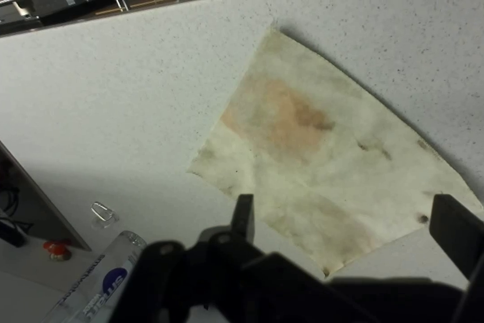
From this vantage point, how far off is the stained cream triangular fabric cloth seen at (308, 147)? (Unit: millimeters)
406 millimeters
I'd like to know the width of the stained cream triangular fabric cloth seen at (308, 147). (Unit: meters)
0.284 meters
